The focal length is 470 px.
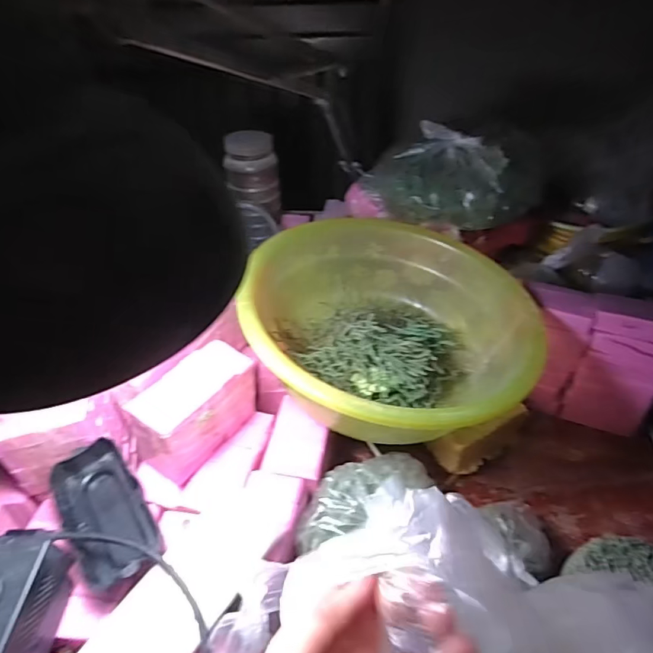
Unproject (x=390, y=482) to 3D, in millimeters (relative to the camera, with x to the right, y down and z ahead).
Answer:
(52, 127, 380)

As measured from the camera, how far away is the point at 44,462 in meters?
0.36

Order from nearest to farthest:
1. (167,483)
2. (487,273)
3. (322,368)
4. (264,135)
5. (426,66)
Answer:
(167,483), (322,368), (487,273), (264,135), (426,66)

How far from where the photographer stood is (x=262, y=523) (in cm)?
33.9

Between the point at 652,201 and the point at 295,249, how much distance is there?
0.50m

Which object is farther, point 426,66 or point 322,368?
point 426,66

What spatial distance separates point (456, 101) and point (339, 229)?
675mm

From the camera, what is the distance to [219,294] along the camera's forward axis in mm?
194

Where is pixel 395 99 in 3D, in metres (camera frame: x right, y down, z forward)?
(0.163, -0.538, 1.104)

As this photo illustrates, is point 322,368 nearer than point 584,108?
Yes

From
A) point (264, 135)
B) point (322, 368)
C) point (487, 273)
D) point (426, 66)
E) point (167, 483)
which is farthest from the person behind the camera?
point (426, 66)

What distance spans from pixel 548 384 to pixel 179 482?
0.38 meters

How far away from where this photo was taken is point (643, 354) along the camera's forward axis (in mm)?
427

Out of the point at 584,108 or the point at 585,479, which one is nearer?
the point at 585,479

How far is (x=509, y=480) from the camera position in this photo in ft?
1.45

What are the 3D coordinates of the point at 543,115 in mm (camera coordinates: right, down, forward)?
(386, -377, 832)

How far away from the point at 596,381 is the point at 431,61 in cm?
83.9

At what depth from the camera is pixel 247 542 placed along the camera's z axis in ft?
1.06

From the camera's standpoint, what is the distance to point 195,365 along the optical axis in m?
0.37

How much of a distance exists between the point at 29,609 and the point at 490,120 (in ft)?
3.36

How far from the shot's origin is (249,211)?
2.321ft

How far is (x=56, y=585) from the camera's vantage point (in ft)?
0.95
